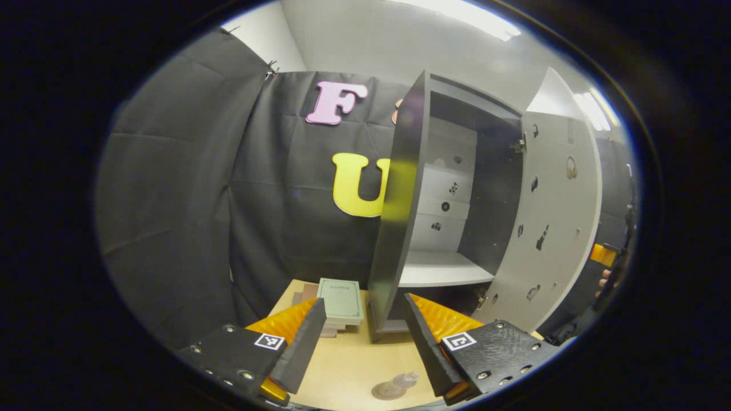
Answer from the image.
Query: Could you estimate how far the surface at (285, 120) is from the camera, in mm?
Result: Estimated at 799 millimetres.
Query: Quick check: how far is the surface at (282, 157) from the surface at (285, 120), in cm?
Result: Estimated: 24.5 centimetres.
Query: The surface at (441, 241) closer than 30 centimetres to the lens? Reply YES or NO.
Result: NO.
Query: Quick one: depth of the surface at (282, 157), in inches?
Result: Its depth is about 32.1 inches.
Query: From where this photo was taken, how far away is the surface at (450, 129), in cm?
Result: The surface at (450, 129) sits about 67.5 centimetres away.
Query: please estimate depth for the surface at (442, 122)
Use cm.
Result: Approximately 66.8 centimetres.
